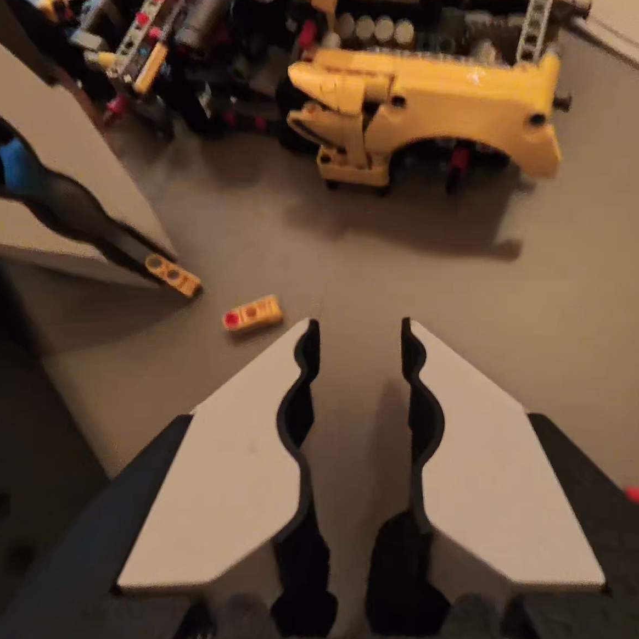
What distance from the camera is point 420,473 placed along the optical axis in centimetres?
7.6

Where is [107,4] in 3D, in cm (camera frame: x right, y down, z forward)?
(-10.0, -14.9, 24.8)

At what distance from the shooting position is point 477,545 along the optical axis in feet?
0.20

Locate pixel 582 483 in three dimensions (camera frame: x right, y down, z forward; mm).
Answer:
(47, 29, 70)

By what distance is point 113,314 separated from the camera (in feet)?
0.68

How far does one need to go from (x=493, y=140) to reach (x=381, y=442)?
114 mm

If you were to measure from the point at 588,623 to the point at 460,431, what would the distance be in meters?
0.04

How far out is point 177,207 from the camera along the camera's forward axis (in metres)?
0.23

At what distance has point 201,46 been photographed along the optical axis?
0.20 metres

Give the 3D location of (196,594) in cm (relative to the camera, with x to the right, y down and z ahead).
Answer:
(-1.7, 3.9, 6.0)

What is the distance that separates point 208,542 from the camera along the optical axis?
67mm

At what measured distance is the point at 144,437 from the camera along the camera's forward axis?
180mm

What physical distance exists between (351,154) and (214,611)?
16.8 centimetres

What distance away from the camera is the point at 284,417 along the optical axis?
0.09 m

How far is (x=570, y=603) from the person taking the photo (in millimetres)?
53
